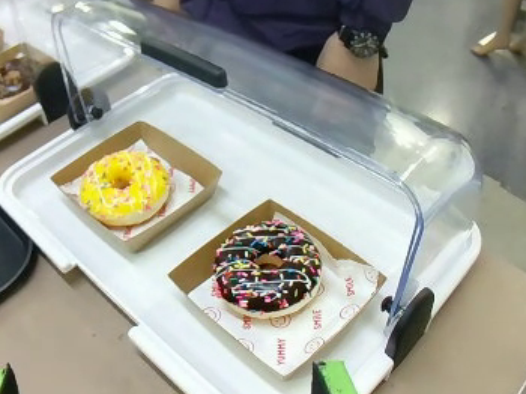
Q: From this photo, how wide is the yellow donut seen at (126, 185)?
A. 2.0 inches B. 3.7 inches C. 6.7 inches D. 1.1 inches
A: B.
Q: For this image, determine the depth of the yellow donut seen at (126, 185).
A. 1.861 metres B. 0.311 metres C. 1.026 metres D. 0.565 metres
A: D.
